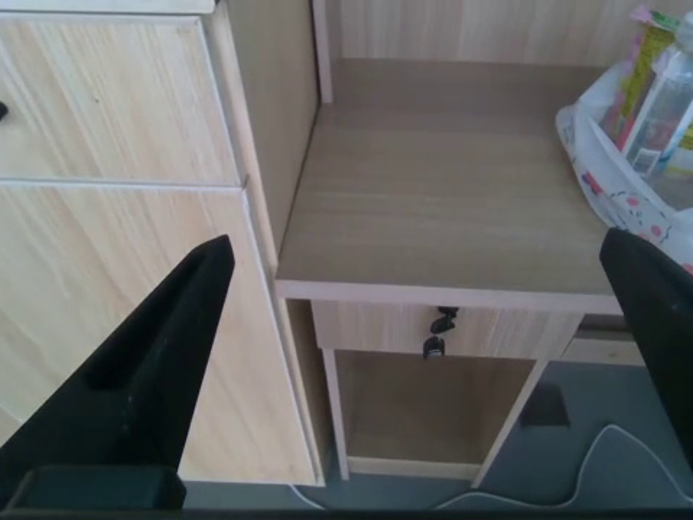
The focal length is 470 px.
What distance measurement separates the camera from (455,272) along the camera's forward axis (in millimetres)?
452

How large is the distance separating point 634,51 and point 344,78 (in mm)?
361

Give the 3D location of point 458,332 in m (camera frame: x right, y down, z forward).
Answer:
(0.121, 0.080, 0.504)

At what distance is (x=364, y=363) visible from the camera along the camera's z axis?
0.988 meters

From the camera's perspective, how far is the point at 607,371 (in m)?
1.117

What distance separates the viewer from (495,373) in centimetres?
77.6

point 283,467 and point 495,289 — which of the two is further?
point 283,467

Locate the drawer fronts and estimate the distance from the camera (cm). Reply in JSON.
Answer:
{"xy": [68, 130], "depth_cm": 34.8}

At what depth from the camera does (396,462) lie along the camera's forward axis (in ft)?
2.901

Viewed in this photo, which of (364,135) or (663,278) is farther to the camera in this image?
(364,135)

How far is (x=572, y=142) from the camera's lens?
0.521 meters

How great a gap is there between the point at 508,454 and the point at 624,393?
334 mm

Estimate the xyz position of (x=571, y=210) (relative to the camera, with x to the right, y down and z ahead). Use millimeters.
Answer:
(245, -54, 503)

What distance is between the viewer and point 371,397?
93.9cm

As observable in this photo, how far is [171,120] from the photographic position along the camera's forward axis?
33.5 centimetres

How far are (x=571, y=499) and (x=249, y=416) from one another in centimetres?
71.6

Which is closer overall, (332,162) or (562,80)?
(332,162)

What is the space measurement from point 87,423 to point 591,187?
525 mm
